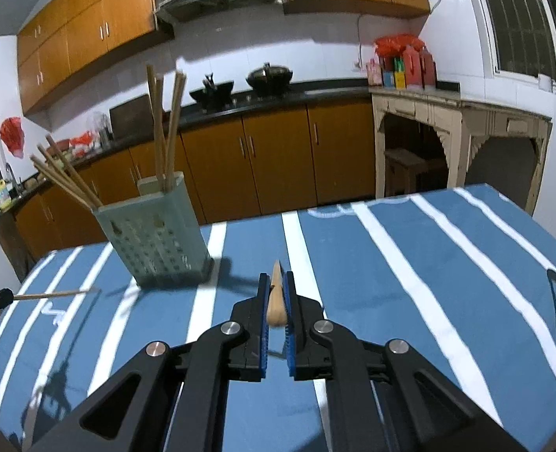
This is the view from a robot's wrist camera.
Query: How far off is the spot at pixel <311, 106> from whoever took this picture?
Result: about 126.3 centimeters
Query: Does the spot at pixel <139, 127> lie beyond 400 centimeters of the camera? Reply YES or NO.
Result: NO
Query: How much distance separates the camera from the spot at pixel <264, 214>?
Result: about 164.0 centimeters
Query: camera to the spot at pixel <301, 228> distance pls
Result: about 40.7 centimeters
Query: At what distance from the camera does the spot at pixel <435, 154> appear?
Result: about 108.6 centimeters
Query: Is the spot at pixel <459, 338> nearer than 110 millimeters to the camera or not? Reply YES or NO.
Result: NO
